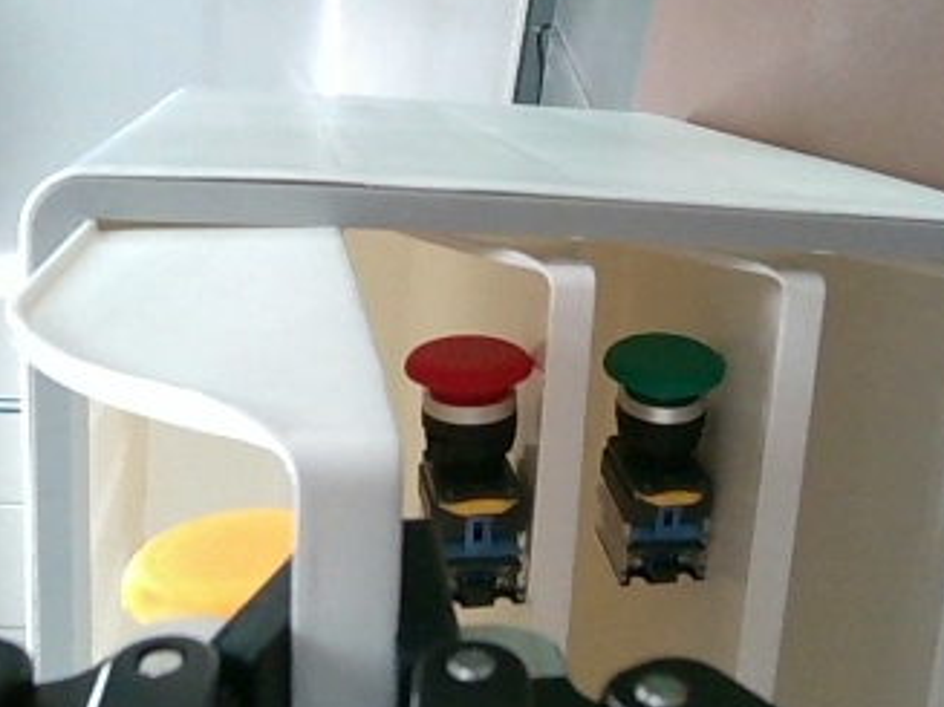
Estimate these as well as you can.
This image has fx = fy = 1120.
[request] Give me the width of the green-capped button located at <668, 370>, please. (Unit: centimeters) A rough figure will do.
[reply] 4 centimeters.
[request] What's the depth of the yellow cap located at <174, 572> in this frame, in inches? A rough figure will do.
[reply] 9 inches.
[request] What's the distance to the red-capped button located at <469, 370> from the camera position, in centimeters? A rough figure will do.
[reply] 34 centimeters.
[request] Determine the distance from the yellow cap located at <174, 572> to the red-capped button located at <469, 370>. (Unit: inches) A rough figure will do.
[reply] 5 inches.
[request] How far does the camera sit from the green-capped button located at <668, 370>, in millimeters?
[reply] 359 millimeters.
